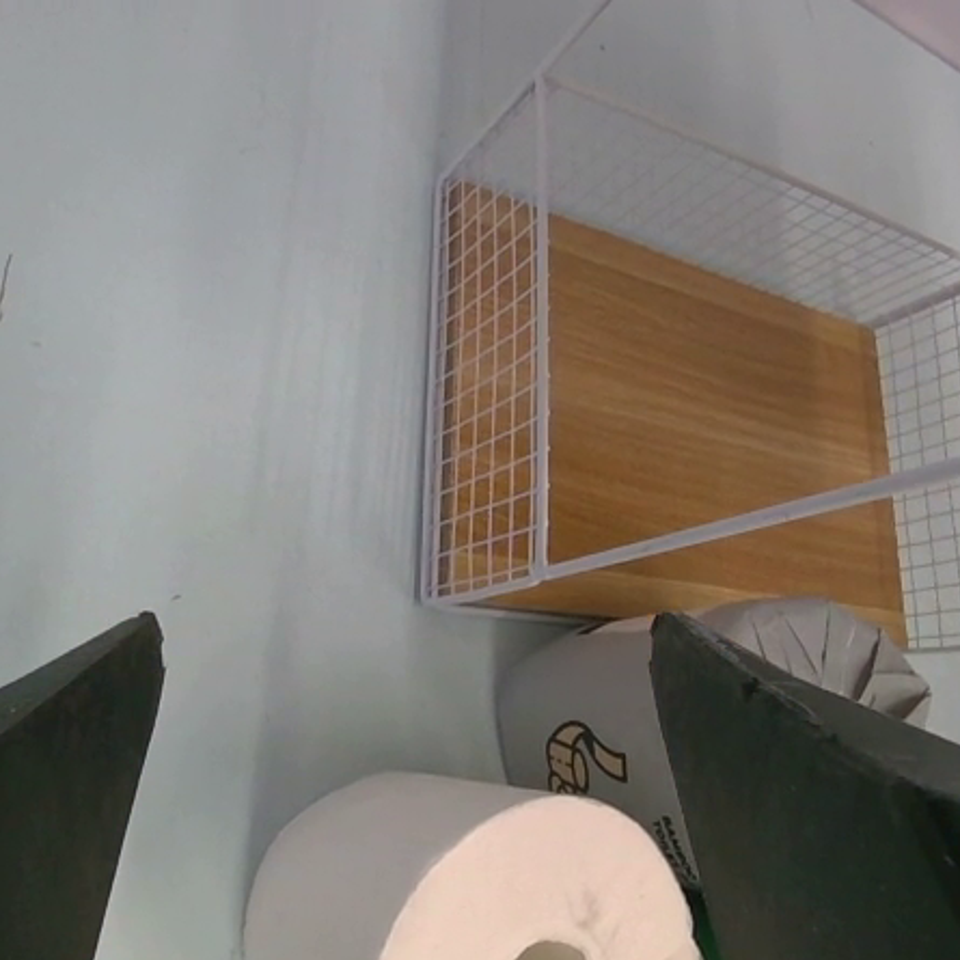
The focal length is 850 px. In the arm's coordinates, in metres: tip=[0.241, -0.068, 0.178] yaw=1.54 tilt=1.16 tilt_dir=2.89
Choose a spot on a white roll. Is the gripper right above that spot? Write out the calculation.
White roll: pixel (421, 904)
Going straight down, the gripper lands at: (193, 673)
Error right in the image: about 0.040 m
Error up in the image: about -0.063 m
Image right, in the arm's axes = (cos(yaw), sin(yaw)) = (cos(1.54), sin(1.54)) = (0.031, 1.000)
Image up, in the arm's axes = (-sin(yaw), cos(yaw)) = (-1.000, 0.031)
Move = error right * image right + error up * image up = 0.040 * (0.031, 1.000) + (-0.063) * (-1.000, 0.031) = (0.064, 0.038) m
Goal = tip + move = (0.241, -0.068) + (0.064, 0.038) = (0.305, -0.030) m
Distance to move = sqrt(0.064^2 + 0.038^2) = 0.074 m
Lined up (within 0.02 m)? 0.074 >= 0.02, so no
